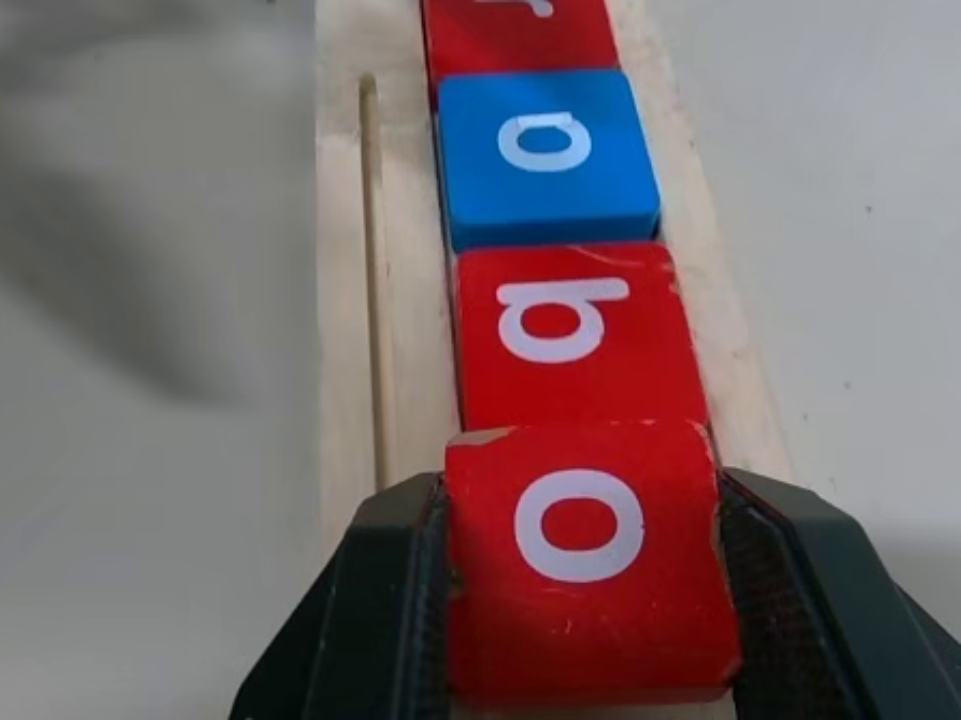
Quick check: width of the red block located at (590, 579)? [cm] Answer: I'd say 2.7 cm.
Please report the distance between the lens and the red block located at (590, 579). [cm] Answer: It's 8.6 cm away.
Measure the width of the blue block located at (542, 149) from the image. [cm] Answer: It's about 3.0 cm across.
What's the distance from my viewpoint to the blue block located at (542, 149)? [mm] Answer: I'd say 124 mm.
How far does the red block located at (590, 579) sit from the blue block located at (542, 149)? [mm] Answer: Straight line: 67 mm.
